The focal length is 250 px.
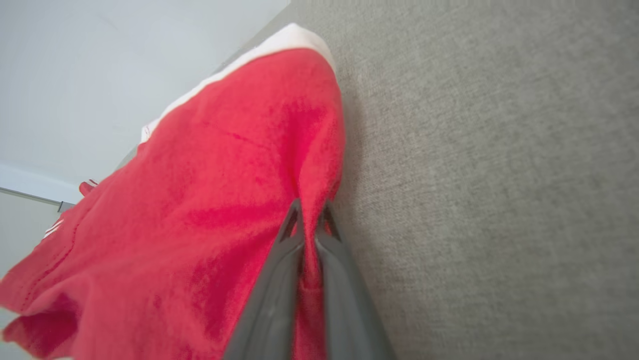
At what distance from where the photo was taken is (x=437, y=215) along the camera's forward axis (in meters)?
0.085

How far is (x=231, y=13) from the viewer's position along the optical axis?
38.0 centimetres

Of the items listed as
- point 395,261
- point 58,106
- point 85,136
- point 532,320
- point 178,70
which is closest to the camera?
point 532,320

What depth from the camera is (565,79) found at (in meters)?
0.074

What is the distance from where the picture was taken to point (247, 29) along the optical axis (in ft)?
1.316

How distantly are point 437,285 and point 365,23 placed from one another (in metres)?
0.156

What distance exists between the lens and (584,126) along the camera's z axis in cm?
6.7

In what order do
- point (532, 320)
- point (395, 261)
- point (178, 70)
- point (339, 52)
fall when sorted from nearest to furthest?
point (532, 320) < point (395, 261) < point (339, 52) < point (178, 70)

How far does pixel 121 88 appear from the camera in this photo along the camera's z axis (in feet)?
1.623

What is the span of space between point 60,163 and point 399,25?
3.400 feet

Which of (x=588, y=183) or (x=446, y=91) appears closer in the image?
(x=588, y=183)

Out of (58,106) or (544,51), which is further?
(58,106)

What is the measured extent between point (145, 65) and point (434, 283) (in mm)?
597

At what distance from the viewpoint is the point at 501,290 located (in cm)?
6.8

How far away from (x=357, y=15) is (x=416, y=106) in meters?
0.101

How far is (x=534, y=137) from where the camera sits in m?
0.075

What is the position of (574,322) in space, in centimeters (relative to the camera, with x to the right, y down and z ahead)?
(6.4, 3.1, 5.7)

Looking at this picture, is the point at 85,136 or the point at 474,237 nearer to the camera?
the point at 474,237

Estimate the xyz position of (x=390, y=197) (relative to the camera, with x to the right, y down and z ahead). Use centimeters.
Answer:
(2.8, 0.0, 9.8)

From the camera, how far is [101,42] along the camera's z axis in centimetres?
41.2

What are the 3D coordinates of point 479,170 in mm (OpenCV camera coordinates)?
(54, -9, 81)

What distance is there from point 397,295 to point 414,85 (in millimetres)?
90

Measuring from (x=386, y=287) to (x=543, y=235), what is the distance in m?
0.050
